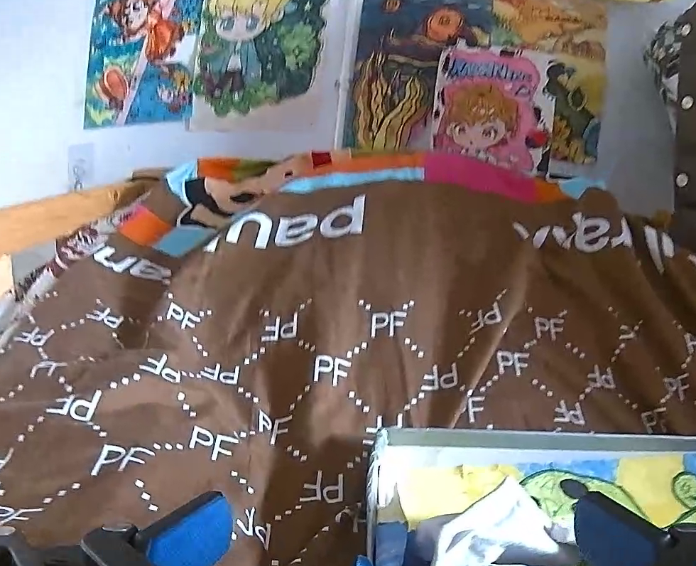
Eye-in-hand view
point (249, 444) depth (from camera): 361 millimetres
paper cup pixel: can't see any paper cup
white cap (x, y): not in frame
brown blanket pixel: (327, 341)
